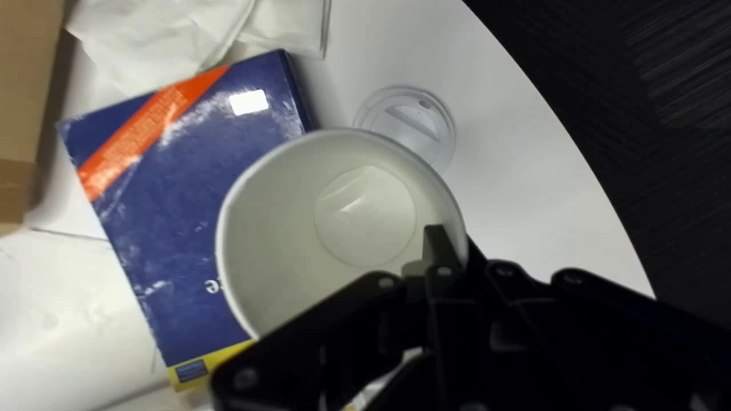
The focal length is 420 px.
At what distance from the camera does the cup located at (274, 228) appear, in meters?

Its depth is about 0.19 m.

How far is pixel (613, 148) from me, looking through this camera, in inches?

It's 46 in away.

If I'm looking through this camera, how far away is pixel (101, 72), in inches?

Around 14 in.

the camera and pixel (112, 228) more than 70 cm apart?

no

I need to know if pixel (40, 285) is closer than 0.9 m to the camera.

yes

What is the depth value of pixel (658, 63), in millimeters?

Estimated at 1116 mm.

